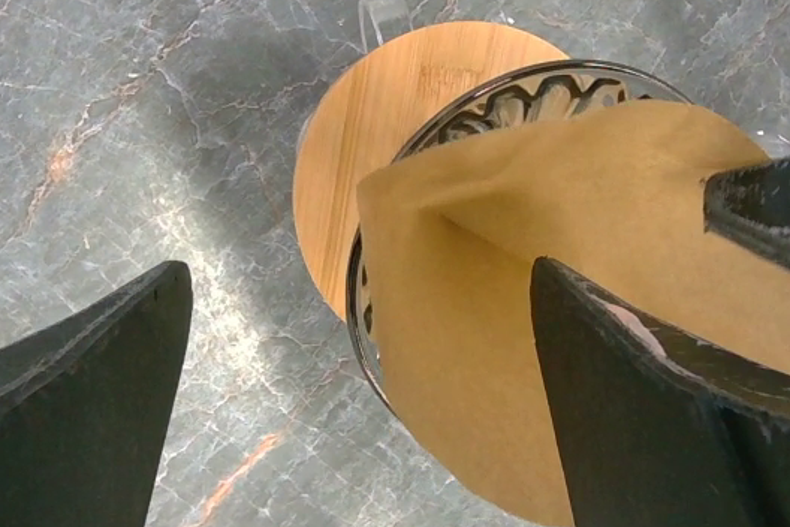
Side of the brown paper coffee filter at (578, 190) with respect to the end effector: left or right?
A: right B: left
A

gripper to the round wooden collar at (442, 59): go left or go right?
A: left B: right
B

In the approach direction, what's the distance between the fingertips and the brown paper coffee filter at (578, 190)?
0.9 centimeters

